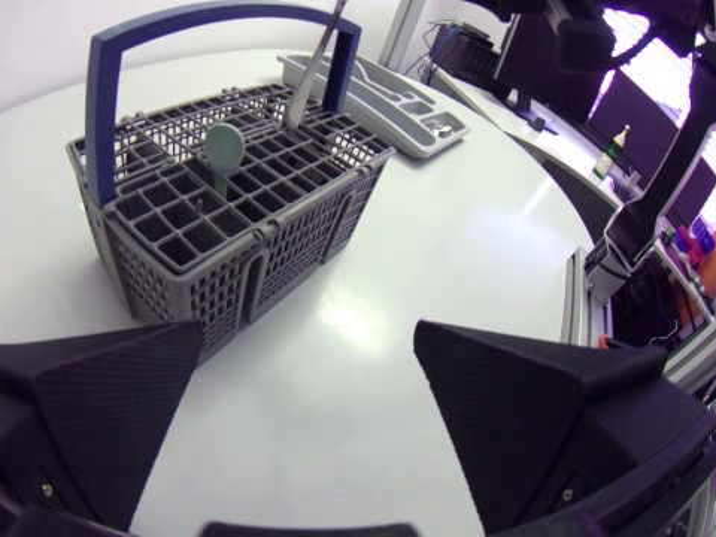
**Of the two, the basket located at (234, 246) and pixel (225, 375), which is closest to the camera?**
The basket located at (234, 246).

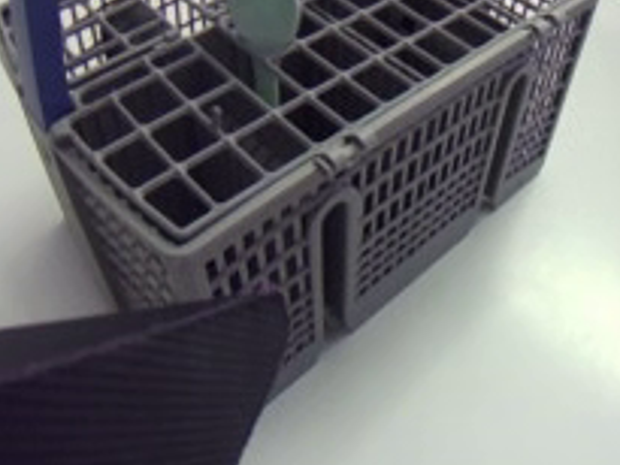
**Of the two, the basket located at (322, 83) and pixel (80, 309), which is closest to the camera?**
The basket located at (322, 83).

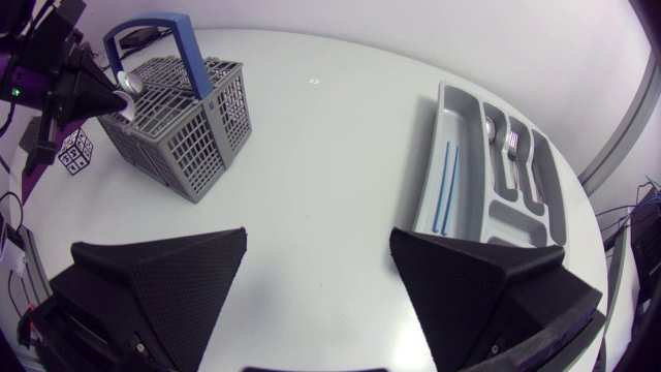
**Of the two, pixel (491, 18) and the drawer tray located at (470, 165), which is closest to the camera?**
The drawer tray located at (470, 165).

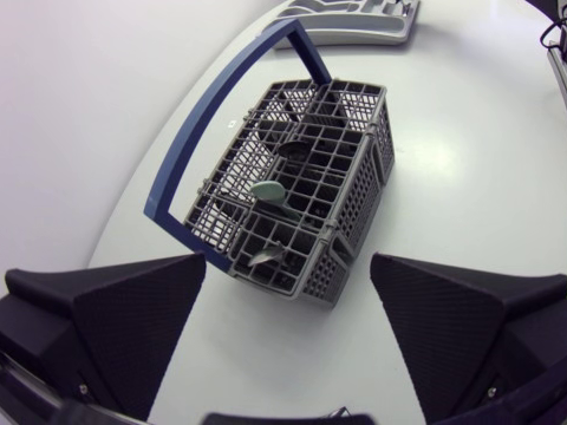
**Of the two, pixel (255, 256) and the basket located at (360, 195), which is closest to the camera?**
Pixel (255, 256).

